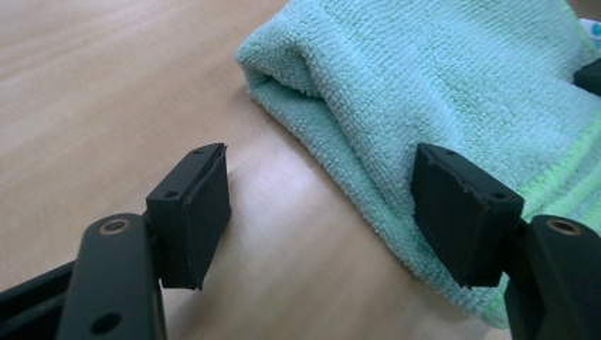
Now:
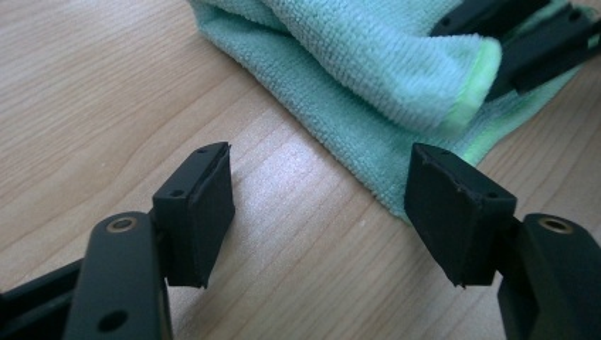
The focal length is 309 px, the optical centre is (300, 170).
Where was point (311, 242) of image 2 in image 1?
[353, 327]
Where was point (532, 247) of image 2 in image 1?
on the gripper
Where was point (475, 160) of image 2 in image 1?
hidden
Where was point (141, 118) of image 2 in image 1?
hidden
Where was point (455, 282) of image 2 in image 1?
on the gripper
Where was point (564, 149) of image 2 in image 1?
out of view
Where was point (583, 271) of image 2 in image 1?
on the gripper
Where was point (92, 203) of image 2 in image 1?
hidden
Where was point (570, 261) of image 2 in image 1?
on the gripper
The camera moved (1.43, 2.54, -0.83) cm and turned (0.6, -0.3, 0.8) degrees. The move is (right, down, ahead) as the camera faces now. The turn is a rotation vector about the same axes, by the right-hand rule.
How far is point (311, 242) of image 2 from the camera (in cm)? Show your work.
In image 1: (353, 327)
Lens distortion: small
With the camera's turn undone = (353, 327) rotated by (-0.6, 0.3, -0.8) degrees = (357, 330)
Shift in y = 330 - 242 = 88 px
Pixels from centre = 330 - 170 = 160 px
Depth = (focal length * move down - pixels from centre * move ahead) / shift = (309 * 2.54 - 160 * (-0.83)) / 88 = (784.86 - (-132.8)) / 88 = 917.66 / 88 = 10.4 cm
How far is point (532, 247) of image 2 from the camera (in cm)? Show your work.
In image 1: it moves with the camera, so can't triangulate
Depth by eye ~ 5.8 cm
